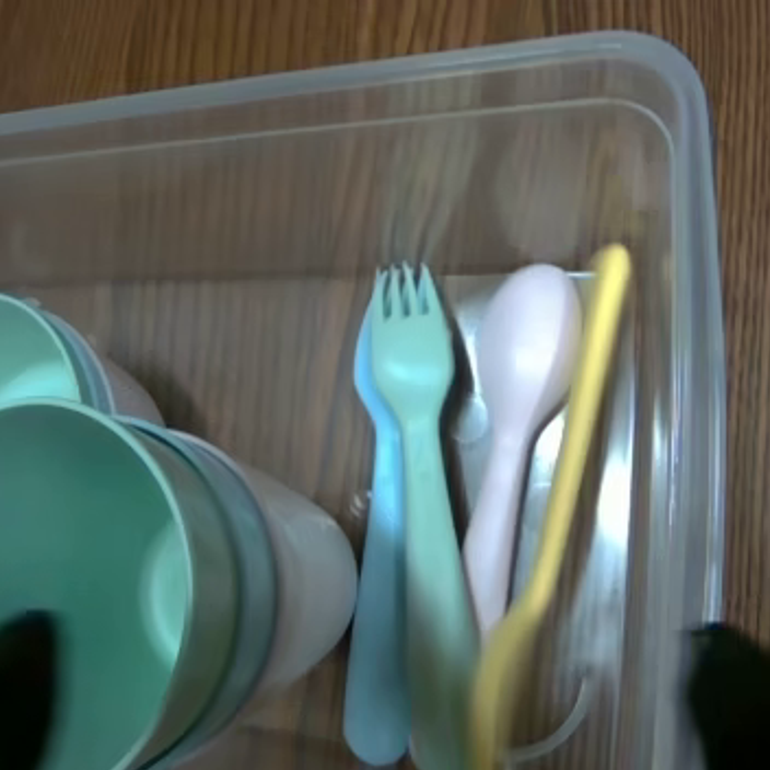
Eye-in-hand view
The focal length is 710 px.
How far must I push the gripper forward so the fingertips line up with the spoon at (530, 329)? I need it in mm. approx. 134 mm
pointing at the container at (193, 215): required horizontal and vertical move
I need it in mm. left 61 mm, then up 23 mm
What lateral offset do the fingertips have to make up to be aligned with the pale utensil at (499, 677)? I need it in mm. right 34 mm
